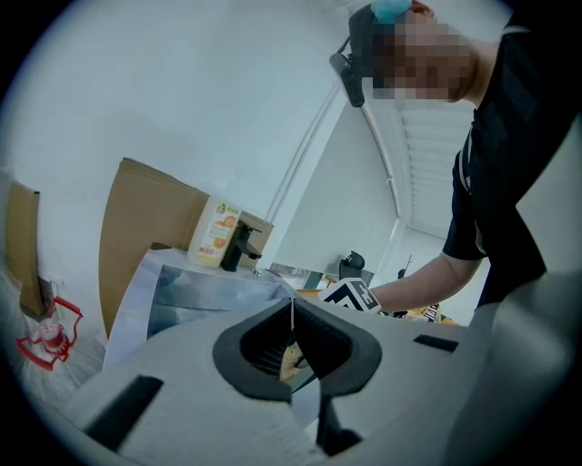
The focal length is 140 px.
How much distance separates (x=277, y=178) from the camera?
60.4cm

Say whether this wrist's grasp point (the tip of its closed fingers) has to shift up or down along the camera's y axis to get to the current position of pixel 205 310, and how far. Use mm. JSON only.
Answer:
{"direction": "down", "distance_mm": 201}

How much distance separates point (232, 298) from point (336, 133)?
136.1 centimetres

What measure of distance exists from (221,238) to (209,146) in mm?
325

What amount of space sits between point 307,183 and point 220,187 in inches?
16.61

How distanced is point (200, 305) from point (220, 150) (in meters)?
0.527

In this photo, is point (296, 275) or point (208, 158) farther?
point (296, 275)

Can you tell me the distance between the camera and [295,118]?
557mm

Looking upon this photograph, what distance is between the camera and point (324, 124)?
0.647 m

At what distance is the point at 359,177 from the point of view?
1408mm

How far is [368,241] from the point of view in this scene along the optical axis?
2090 millimetres

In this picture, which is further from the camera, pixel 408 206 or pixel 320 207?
pixel 408 206

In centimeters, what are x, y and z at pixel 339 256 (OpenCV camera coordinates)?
(59.1, 30.1, 156.0)

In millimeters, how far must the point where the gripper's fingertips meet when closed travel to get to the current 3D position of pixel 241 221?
374

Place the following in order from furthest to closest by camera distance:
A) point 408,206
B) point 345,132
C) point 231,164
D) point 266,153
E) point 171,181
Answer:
1. point 408,206
2. point 345,132
3. point 266,153
4. point 231,164
5. point 171,181

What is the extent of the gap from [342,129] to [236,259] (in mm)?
1346

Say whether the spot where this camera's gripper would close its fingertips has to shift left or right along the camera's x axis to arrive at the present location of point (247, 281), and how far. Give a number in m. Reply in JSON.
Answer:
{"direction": "left", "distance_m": 0.149}

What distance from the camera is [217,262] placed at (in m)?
0.404

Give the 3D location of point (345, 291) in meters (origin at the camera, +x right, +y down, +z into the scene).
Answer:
(0.082, 0.091, 0.187)

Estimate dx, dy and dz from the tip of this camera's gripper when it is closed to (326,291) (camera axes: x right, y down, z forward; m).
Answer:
(0.051, 0.046, 0.100)

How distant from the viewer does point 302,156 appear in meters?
0.639

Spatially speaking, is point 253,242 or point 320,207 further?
point 320,207

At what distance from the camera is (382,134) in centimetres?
144.1

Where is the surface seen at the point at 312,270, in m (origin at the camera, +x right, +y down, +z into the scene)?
(0.220, 0.390, 1.301)

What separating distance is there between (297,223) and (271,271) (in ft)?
1.572

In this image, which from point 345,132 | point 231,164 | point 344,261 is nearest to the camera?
point 231,164

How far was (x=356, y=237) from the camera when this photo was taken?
1.717m
